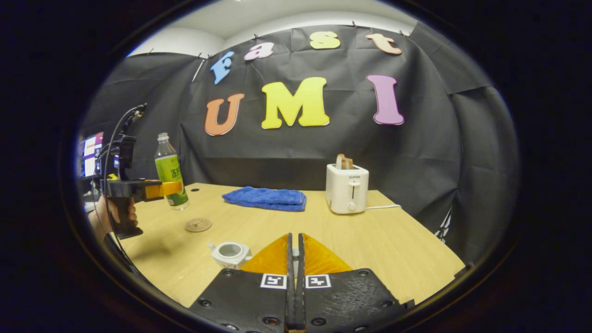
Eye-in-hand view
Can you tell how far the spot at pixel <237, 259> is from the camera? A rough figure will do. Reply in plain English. 0.18 m, roughly.
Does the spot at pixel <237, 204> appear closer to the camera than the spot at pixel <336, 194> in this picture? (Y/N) N
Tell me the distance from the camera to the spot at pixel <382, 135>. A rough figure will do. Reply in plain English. Roughly 0.57 m from the viewpoint.
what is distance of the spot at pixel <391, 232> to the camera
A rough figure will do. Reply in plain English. I'd say 0.31 m.
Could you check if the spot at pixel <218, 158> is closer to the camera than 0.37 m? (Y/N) N
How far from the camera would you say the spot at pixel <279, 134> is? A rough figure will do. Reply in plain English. 0.72 m.
